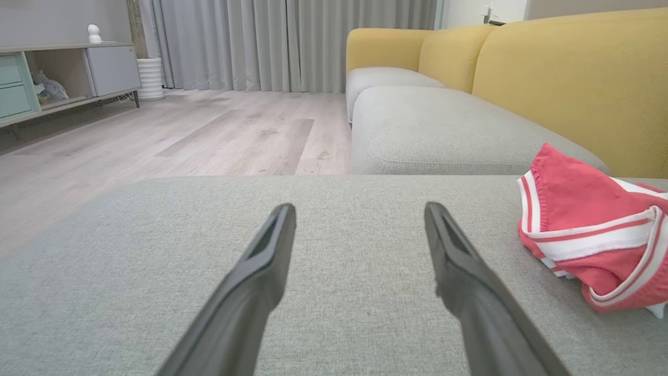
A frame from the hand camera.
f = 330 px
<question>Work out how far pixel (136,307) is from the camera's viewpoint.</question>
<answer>0.24 meters.</answer>
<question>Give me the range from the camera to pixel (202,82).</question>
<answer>3.74 meters.</answer>
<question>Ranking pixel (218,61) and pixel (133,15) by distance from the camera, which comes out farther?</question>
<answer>Pixel (218,61).</answer>
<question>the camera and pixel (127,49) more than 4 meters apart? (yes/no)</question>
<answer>No.</answer>
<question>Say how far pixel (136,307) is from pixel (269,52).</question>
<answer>3.74 meters.</answer>
